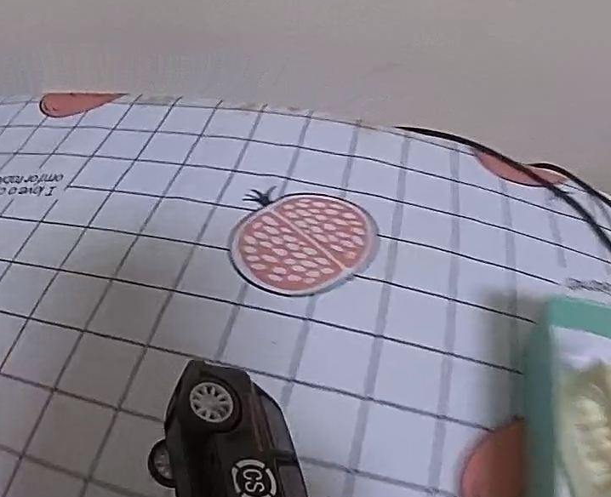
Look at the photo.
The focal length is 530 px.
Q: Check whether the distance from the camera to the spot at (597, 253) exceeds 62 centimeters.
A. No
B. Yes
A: A
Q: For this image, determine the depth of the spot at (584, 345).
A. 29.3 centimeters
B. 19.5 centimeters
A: B
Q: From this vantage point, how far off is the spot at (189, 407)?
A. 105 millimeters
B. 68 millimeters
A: A
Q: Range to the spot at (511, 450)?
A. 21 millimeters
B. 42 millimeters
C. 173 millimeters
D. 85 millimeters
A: C
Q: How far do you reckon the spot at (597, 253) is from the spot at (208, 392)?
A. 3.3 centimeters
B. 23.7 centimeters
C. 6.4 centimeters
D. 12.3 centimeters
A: B
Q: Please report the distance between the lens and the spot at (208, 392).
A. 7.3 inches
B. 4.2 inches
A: B
